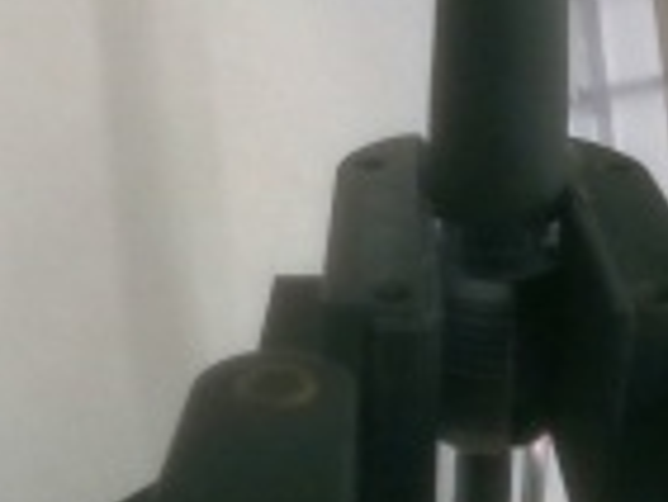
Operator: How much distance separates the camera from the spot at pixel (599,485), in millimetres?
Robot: 78
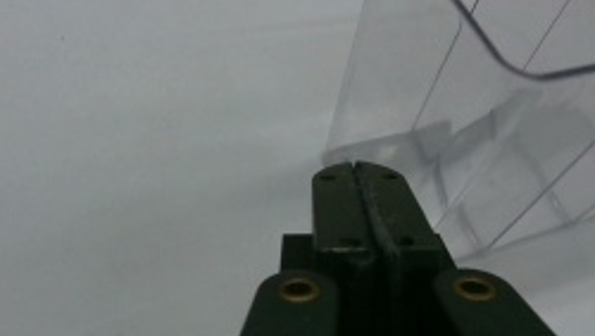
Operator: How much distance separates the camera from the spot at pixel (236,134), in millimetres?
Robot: 205
